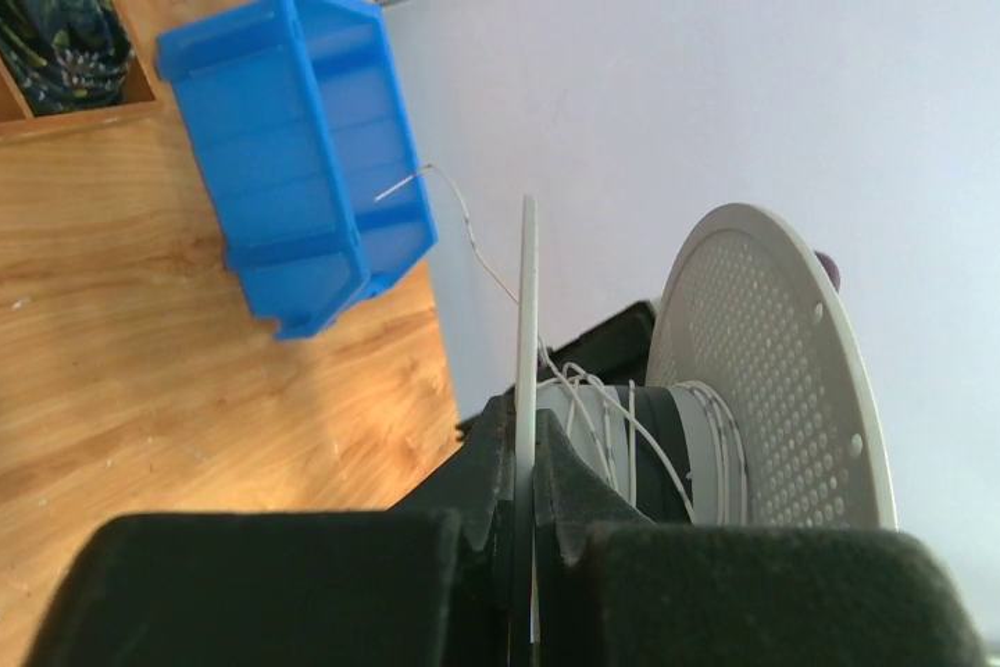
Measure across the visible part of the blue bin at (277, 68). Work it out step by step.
Real size ≈ 17.5 cm
Edge pixels: (210, 194), (407, 124)
Size in the image = √((407 − 210)² + (194 − 124)²) = 209 px
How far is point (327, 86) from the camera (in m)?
0.524
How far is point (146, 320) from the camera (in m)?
0.378
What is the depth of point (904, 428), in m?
0.807
